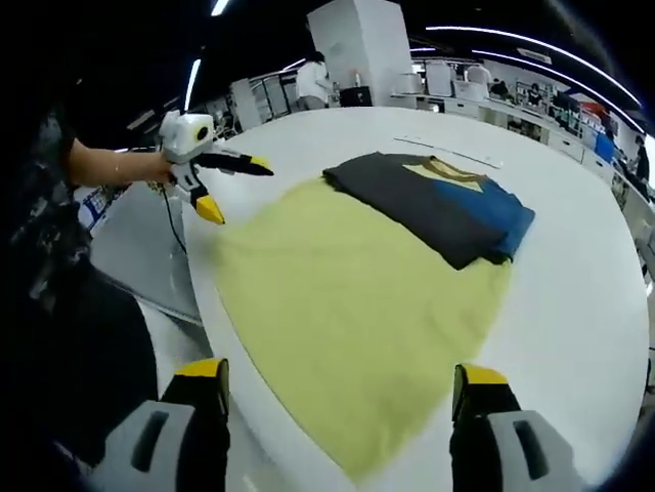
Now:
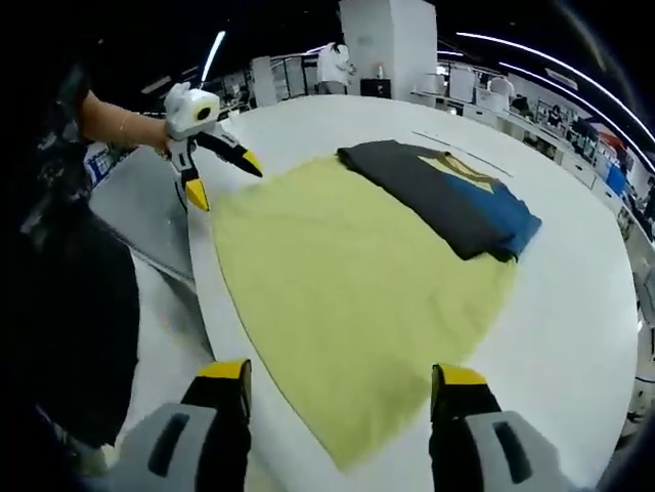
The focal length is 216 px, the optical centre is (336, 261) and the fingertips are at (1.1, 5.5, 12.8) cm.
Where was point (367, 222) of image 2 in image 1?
[359, 245]
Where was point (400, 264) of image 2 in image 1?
[394, 283]
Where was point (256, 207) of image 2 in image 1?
[250, 240]
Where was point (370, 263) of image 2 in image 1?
[365, 286]
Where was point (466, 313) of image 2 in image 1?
[463, 320]
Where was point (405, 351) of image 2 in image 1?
[406, 366]
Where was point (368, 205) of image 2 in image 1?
[358, 225]
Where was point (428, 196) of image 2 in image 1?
[416, 207]
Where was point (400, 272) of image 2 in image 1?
[395, 291]
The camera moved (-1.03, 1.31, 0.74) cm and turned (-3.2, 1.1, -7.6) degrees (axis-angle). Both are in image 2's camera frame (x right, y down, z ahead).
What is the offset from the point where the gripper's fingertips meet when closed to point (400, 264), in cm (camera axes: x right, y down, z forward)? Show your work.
Same point in image 1: (394, 283)
Lens distortion: small
With the camera's turn undone = (394, 283) rotated by (3.2, -1.1, 7.6) degrees = (387, 278)
Parallax in y = 278 - 264 = 14 px
Pixels from centre = 278 - 261 = 17 px
Depth = (focal length * move down - pixels from centre * move ahead) / parallax = (216 * 1.31 - 17 * 0.74) / 14 = (282.96 - 12.58) / 14 = 270.38 / 14 = 19.3 cm
Right of the camera ~ 5.9 cm
Down from the camera ~ 0.4 cm
Offset = (right, down, depth) - fingertips = (5.9, 0.4, 19.3) - (1.1, 5.5, 12.8) = (4.8, -5.1, 6.5) cm
Between the fingers? no
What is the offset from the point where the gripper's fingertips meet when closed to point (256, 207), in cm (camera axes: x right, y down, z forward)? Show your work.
Same point in image 1: (250, 240)
Lens distortion: small
With the camera's turn undone = (250, 240) rotated by (3.2, -1.1, 7.6) degrees = (249, 216)
Parallax in y = 216 - 207 = 9 px, too small to triangulate
Estimated depth ~ 27.9 cm
Right of the camera ~ -11.2 cm
Down from the camera ~ -7.4 cm
Offset = (right, down, depth) - fingertips = (-11.2, -7.4, 27.9) - (1.1, 5.5, 12.8) = (-12.3, -12.9, 15.1) cm
Between the fingers? no
